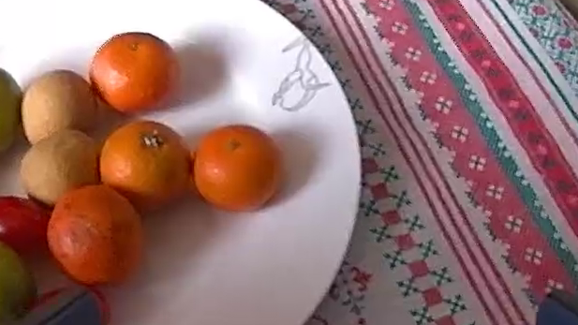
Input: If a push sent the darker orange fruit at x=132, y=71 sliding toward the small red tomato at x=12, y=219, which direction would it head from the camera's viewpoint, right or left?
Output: left
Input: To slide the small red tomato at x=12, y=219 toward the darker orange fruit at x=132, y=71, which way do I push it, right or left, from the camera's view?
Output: right
